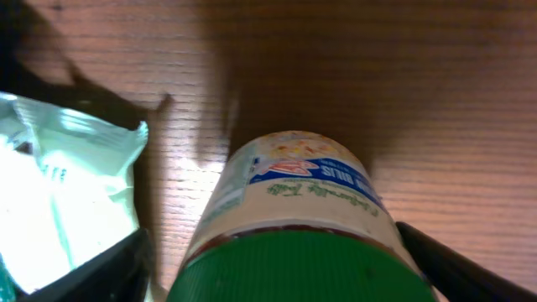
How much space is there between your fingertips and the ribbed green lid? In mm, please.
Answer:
45
